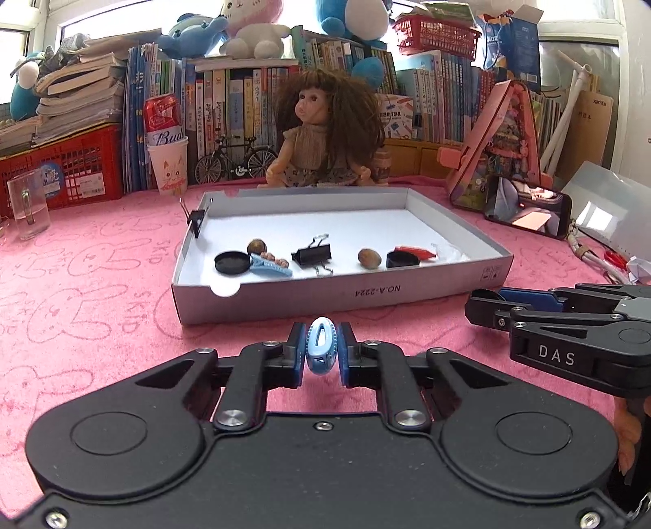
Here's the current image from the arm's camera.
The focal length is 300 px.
Input: Estimate the real-world distance between the black cap at (231, 263) and the pink cloth at (81, 293).
A: 0.817 metres
B: 0.470 metres
C: 0.271 metres
D: 0.156 metres
Output: D
Input: Estimate the real-world distance between the pink triangular box at (501, 143) and the phone at (527, 210).
A: 0.213 metres
B: 0.124 metres
Output: B
Input: Estimate the real-world distance between the black binder clip at (312, 256) and the grey cardboard tray at (338, 293).
A: 0.072 metres
B: 0.156 metres
Output: A
